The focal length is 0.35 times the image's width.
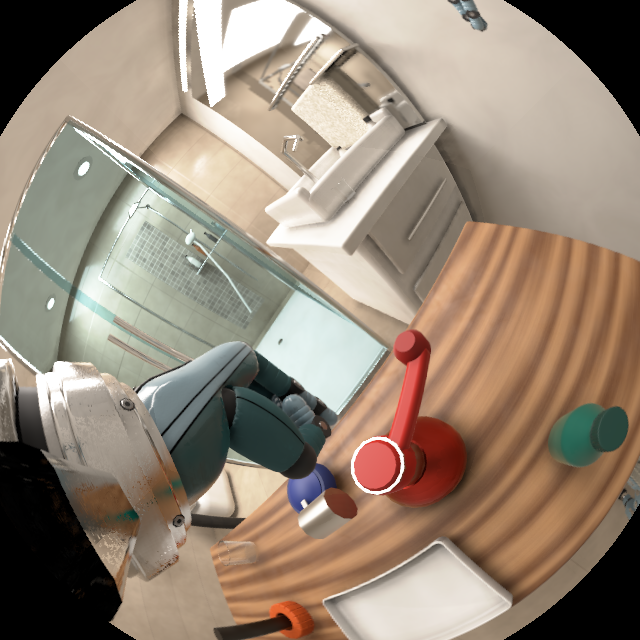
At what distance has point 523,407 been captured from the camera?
0.17 metres

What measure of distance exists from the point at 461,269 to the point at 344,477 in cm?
41.2

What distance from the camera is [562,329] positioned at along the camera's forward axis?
6.52 inches

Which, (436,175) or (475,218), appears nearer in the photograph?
(436,175)

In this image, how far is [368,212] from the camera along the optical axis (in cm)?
59.1

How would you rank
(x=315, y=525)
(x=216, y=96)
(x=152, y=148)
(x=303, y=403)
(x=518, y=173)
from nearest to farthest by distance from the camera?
(x=303, y=403) < (x=315, y=525) < (x=518, y=173) < (x=216, y=96) < (x=152, y=148)

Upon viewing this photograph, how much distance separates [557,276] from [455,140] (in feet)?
3.04

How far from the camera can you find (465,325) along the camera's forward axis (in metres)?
0.29

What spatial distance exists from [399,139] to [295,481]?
1.24m

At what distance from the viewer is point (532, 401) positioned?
0.17m

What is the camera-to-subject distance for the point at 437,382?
11.18 inches

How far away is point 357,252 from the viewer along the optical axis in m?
0.76

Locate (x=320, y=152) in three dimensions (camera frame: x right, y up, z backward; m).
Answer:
(0.004, 1.202, -1.282)

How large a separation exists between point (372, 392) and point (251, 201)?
2.53m

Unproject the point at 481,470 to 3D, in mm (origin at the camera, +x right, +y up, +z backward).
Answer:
(195, -182, -174)

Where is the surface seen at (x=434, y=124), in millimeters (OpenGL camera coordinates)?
(482, 823, -587)

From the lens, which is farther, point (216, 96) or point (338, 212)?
point (216, 96)

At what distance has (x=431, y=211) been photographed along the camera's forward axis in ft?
2.57

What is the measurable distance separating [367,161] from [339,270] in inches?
23.57

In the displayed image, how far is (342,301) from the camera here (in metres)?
1.90

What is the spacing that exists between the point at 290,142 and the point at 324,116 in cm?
61.7

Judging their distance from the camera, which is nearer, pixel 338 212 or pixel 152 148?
pixel 338 212

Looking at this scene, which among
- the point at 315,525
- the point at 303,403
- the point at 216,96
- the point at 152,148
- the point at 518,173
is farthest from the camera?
the point at 152,148
